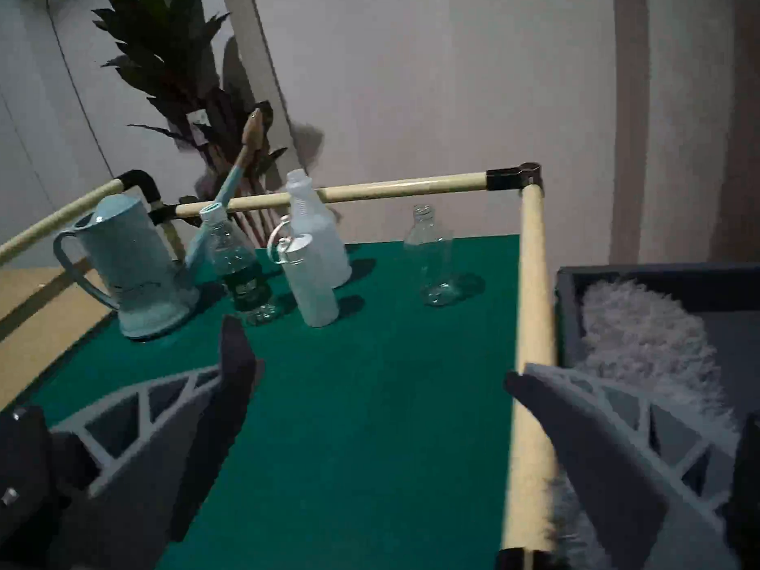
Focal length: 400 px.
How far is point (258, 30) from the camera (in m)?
1.548
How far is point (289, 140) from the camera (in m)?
1.753
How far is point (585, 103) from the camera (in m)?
1.248
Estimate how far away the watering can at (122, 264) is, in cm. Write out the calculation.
Physical size ≈ 21.6 cm
Edge pixels: (88, 214), (167, 330)
Size in the image = √((167 − 88)² + (330 − 214)²) = 140 px
Depth = focal length × physical size / size in the image = 400 × 21.6 / 140 = 61.7 cm
